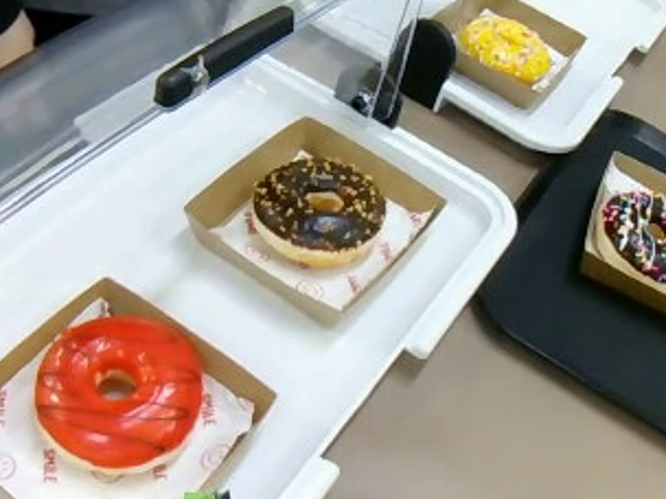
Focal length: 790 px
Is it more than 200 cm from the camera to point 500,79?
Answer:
nope
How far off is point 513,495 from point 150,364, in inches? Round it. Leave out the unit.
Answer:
9
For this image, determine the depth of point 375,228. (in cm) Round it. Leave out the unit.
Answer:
55
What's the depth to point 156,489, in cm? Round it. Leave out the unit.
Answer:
42
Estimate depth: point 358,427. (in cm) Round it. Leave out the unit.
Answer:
48
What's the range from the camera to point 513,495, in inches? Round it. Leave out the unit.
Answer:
18
